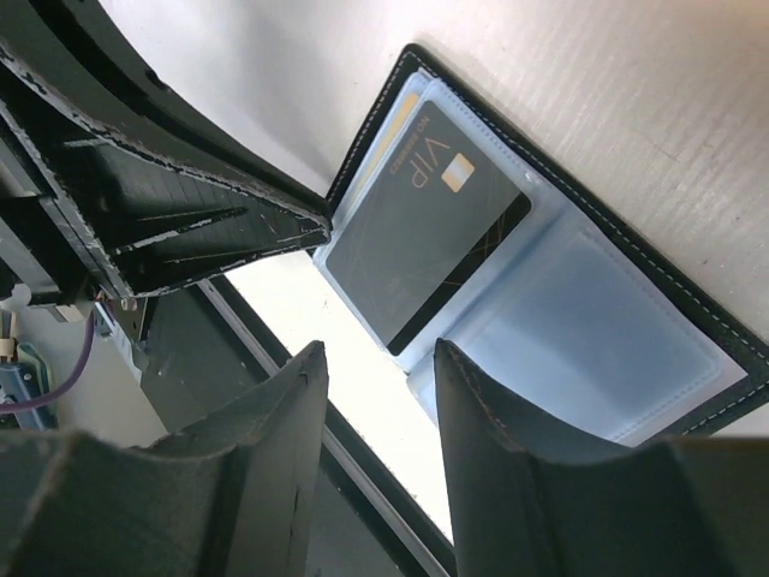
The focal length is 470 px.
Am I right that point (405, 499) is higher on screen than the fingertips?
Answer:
No.
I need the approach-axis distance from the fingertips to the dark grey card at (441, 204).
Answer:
Still 5 centimetres.
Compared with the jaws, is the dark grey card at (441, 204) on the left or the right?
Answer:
right
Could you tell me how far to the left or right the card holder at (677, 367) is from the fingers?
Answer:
Maybe 8 centimetres right.
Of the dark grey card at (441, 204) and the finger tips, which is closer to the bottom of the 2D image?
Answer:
The finger tips are closer to the bottom edge than the dark grey card at (441, 204).
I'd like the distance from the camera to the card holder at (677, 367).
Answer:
Close to 13 centimetres.
